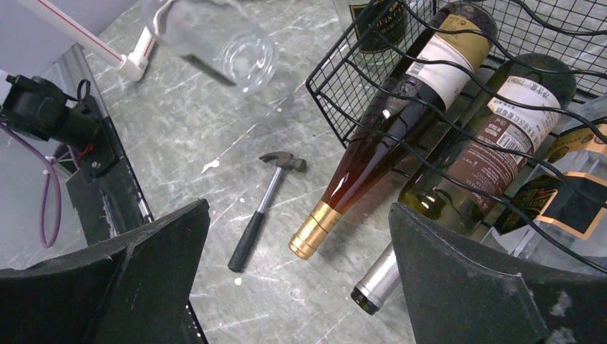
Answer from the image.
side offset from the fingertips to the silver cap at column 379, row 279: Right by 7cm.
the gold cap at column 316, row 230 approach-axis distance ahead of gripper: 8cm.
remaining gripper advance to the silver cap at column 379, row 279: 2cm.
